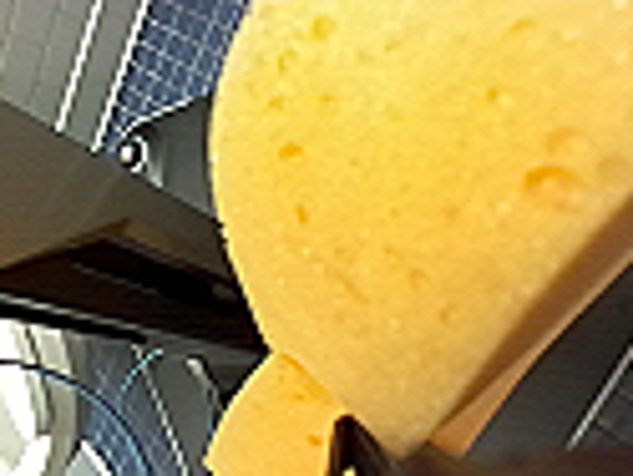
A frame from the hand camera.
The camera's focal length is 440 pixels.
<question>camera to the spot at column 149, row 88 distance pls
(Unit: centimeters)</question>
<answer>98.4 centimeters</answer>
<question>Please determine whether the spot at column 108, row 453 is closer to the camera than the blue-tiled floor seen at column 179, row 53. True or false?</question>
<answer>false</answer>
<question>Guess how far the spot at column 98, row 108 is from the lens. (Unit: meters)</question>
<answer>1.046 meters</answer>
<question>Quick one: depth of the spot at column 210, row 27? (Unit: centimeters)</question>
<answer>89.4 centimeters</answer>
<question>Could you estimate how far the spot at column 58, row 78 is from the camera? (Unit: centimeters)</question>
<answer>94.0 centimeters</answer>
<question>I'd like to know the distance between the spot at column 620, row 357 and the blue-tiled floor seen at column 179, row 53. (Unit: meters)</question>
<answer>0.926 meters</answer>
